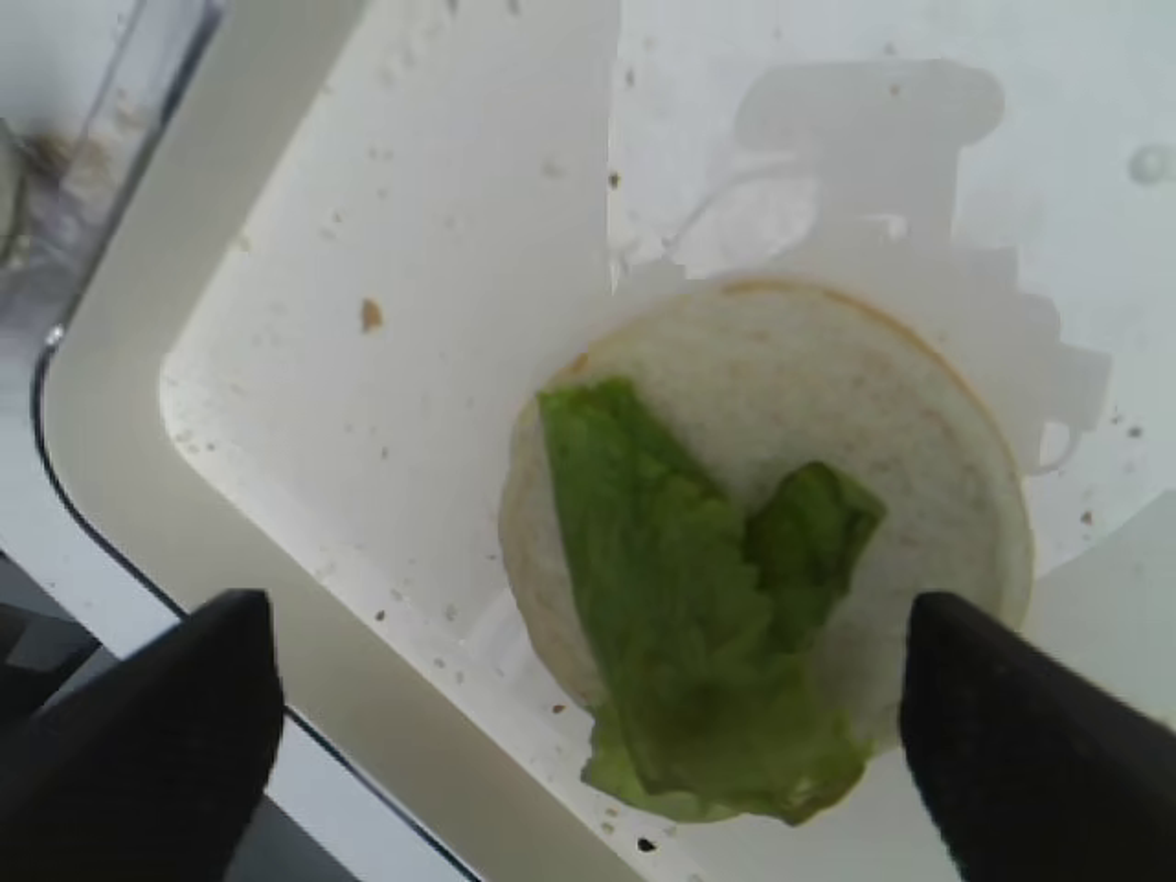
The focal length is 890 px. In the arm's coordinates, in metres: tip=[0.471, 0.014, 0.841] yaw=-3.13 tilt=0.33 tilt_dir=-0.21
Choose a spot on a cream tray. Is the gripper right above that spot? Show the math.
Cream tray: at (368, 458)
Going straight down, the gripper lands at: (635, 586)
Error right in the image ≈ -0.071 m
Error up in the image ≈ -0.001 m
Image right, in the arm's axes = (cos(yaw), sin(yaw)) = (cos(-3.13), sin(-3.13)) = (-1.000, -0.012)
Image up, in the arm's axes = (-sin(yaw), cos(yaw)) = (0.012, -1.000)
Move = error right × image right + error up × image up = -0.071 × (-1.000, -0.012) + (-0.001) × (0.012, -1.000) = (0.071, 0.002) m
Goal = tip + move = (0.471, 0.014) + (0.071, 0.002) = (0.542, 0.016) m
Distance to move = √(0.071² + 0.002²) = 0.071 m
Lined up (within 0.02 m)? 0.071 ≥ 0.02, so no
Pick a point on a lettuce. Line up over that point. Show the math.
Lettuce: at (680, 609)
Going straight down, the gripper lands at: (635, 586)
Error right in the image ≈ 0.007 m
Error up in the image ≈ -0.003 m
Image right, in the arm's axes = (cos(yaw), sin(yaw)) = (cos(-3.13), sin(-3.13)) = (-1.000, -0.012)
Image up, in the arm's axes = (-sin(yaw), cos(yaw)) = (0.012, -1.000)
Move = error right × image right + error up × image up = 0.007 × (-1.000, -0.012) + (-0.003) × (0.012, -1.000) = (-0.007, 0.003) m
Goal = tip + move = (0.471, 0.014) + (-0.007, 0.003) = (0.464, 0.017) m
Distance to move = √((-0.007)² + 0.003²) = 0.008 m
Lined up before the move (within 0.02 m)? 0.008 < 0.02, so yes
